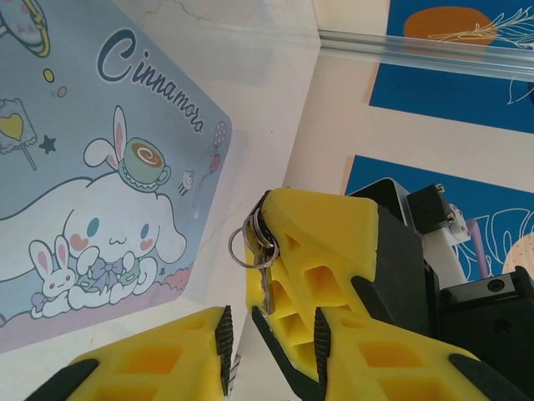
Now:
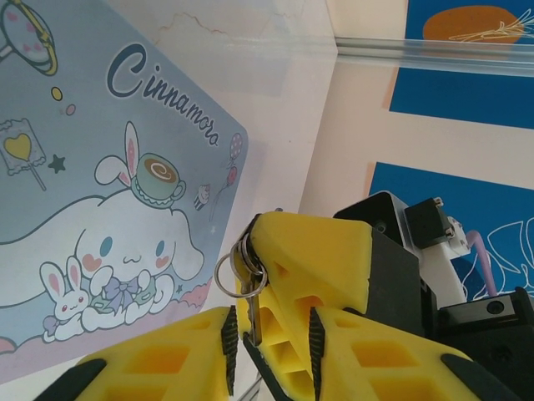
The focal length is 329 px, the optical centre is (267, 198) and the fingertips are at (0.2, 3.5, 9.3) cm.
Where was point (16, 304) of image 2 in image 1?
[6, 280]
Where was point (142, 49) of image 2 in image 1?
[131, 35]
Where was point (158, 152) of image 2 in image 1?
[144, 137]
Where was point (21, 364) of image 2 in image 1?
[9, 338]
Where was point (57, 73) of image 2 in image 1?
[50, 55]
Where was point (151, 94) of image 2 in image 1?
[139, 80]
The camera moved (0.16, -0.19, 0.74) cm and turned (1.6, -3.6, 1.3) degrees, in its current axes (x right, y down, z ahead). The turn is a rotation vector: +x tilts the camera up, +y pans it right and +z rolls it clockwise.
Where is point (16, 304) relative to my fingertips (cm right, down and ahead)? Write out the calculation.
In image 1: (6, 280)
Lens distortion: small
With the camera's turn undone = (6, 280) rotated by (-1.6, 3.6, -1.3) degrees = (38, 291)
Disparity in x = 38 - 16 = 22 px
Pixels from centre = 38 - 267 = -229 px
Depth = (focal length * move right - pixels from centre * move ahead) / disparity = (329 * 0.16 - (-229) * 0.74) / 22 = (52.64 - (-169.46)) / 22 = 222.1 / 22 = 10.1 cm
Right of the camera = (x - centre x) * depth / focal length = (16 - 267) * 10.1 / 329 = -7.7 cm
Down from the camera = (y - centre y) * depth / focal length = (304 - 198) * 10.1 / 329 = 3.3 cm
Offset = (right, down, depth) - fingertips = (-7.7, 3.3, 10.1) - (0.2, 3.5, 9.3) = (-7.9, -0.2, 0.8) cm
Between the fingers? no
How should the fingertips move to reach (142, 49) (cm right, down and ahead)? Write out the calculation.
In image 1: (131, 35)
Lens distortion: small, but the shift is too small to rely on once the turn is undone
Depth ~ 12.5 cm
Right of the camera = (x - centre x) * depth / focal length = (142 - 267) * 12.5 / 329 = -4.7 cm
Down from the camera = (y - centre y) * depth / focal length = (49 - 198) * 12.5 / 329 = -5.7 cm
Offset = (right, down, depth) - fingertips = (-4.7, -5.7, 12.5) - (0.2, 3.5, 9.3) = (-4.9, -9.2, 3.2) cm
Between the fingers? no
